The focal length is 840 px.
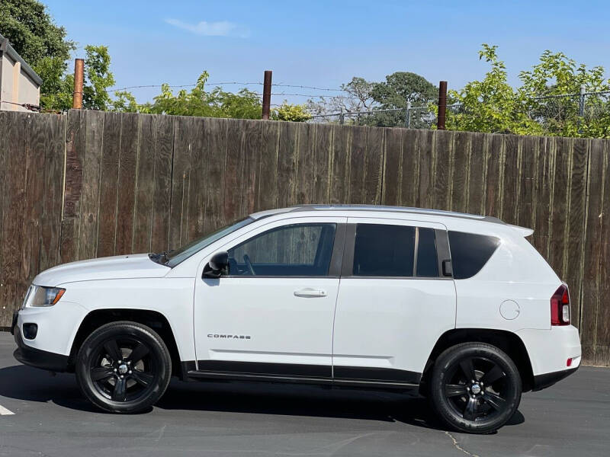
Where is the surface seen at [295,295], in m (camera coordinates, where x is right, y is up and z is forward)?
(-0.07, -0.52, 6.48)

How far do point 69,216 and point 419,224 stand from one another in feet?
15.8

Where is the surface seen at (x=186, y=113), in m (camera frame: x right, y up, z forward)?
(-2.02, 1.97, 14.25)

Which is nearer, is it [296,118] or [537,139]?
[537,139]

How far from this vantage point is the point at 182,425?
6.34 meters

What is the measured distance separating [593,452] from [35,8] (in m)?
42.3

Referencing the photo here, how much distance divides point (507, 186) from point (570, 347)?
3764 mm

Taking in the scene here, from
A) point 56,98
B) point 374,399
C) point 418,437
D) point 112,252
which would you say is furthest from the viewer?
point 56,98

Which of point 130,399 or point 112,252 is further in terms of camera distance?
point 112,252

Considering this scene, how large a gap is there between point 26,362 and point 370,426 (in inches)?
108

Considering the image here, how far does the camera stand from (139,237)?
9922 millimetres

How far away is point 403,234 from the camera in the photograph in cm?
674

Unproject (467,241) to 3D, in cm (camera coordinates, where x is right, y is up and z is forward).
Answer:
(132, -11, 675)

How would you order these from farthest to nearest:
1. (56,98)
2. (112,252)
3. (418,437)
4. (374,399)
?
(56,98), (112,252), (374,399), (418,437)

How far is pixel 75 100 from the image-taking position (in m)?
10.0

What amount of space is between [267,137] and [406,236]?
3.66 metres

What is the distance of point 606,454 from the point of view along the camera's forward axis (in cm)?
620

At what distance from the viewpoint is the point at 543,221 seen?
10.0 m

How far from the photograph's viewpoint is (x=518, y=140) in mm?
10078

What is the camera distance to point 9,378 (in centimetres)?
761

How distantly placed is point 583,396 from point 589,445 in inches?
78.0

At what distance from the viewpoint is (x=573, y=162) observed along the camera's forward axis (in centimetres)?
1006
